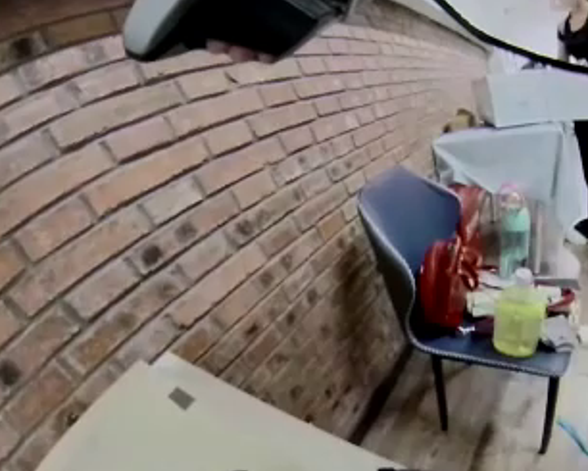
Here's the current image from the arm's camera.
Prompt: Is the distance from the camera to the surface at (525, 191) greater than the distance to the surface at (277, 108)?
Response: yes

Prompt: Give a pixel on a blue chair, and its distance along the optical axis in cm.
Response: (404, 214), 73 cm

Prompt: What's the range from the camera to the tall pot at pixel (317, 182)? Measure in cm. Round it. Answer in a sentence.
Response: This photo doesn't show any tall pot.

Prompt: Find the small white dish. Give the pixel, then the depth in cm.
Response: I don't see a small white dish.

Prompt: The surface at (464, 179) or the surface at (458, 343): which one is nearer the camera? Answer in a sentence.
Response: In the comparison between the surface at (464, 179) and the surface at (458, 343), the closer to the camera is the surface at (458, 343).

